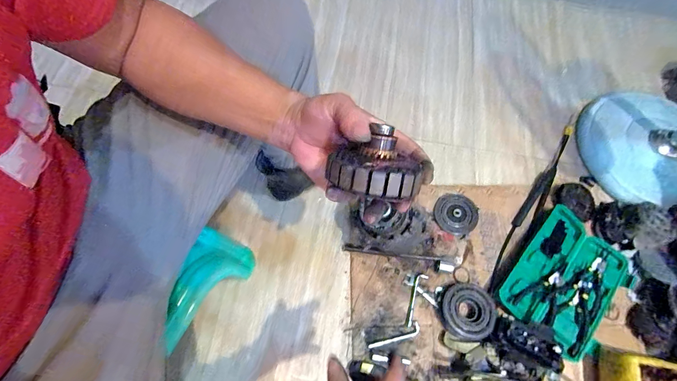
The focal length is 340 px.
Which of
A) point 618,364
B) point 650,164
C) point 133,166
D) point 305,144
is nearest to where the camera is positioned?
point 305,144

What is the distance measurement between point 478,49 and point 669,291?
819mm

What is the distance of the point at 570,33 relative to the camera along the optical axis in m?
1.039

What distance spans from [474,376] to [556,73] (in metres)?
0.935

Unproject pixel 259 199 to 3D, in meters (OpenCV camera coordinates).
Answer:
(-0.193, 0.022, 0.823)

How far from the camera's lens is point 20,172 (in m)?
0.232

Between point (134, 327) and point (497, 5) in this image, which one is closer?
point (134, 327)

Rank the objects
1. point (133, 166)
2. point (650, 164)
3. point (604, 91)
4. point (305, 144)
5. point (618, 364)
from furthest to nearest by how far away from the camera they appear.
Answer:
point (604, 91) → point (650, 164) → point (618, 364) → point (133, 166) → point (305, 144)

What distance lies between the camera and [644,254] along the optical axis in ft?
2.653

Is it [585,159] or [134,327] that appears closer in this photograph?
[134,327]

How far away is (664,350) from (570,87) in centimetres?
73.8

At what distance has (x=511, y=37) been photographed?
1.074m

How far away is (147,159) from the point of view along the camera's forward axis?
409 mm

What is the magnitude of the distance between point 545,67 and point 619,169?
39.1cm

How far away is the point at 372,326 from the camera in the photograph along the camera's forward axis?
0.727 m

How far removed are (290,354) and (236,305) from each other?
0.512 ft

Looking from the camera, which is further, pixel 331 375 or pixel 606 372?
pixel 606 372

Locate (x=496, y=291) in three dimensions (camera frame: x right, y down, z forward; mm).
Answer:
(350, 223, 746)

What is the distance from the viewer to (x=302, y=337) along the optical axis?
2.368 ft

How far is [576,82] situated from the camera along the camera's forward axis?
105.1cm

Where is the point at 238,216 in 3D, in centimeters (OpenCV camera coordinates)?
(-24.0, 6.2, 81.1)

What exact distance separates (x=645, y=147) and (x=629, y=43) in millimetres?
421

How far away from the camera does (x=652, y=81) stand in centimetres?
109.6
